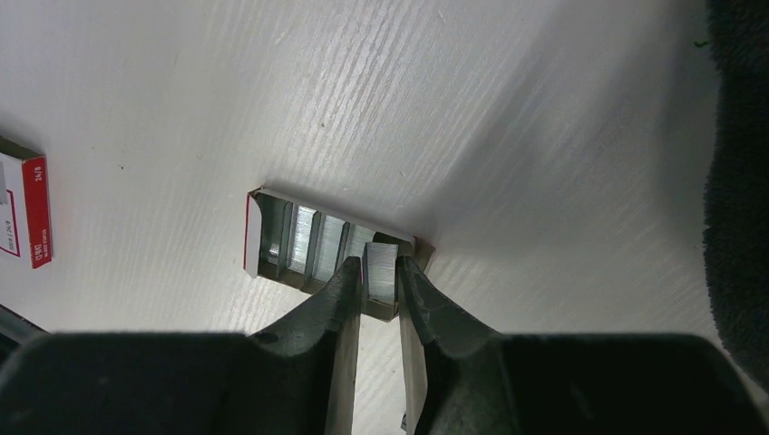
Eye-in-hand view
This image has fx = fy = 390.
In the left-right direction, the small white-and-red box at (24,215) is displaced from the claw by 17.8 centimeters left.
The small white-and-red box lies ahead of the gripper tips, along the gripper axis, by 4.3 centimeters.
